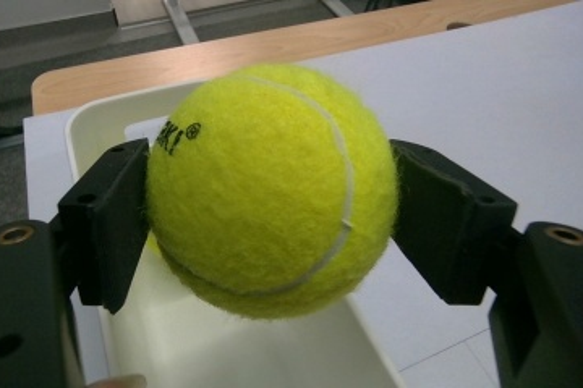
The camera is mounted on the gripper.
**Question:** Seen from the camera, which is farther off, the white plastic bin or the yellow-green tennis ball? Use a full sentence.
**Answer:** Checking the white plastic bin against the yellow-green tennis ball, the farther from the camera turns out to be the white plastic bin.

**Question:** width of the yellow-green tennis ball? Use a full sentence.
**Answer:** The physical width of the yellow-green tennis ball comes out to 5.4 cm.

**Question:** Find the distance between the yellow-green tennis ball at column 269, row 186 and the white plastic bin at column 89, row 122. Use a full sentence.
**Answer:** The distance separating the yellow-green tennis ball and the white plastic bin is roughly 17.8 cm.

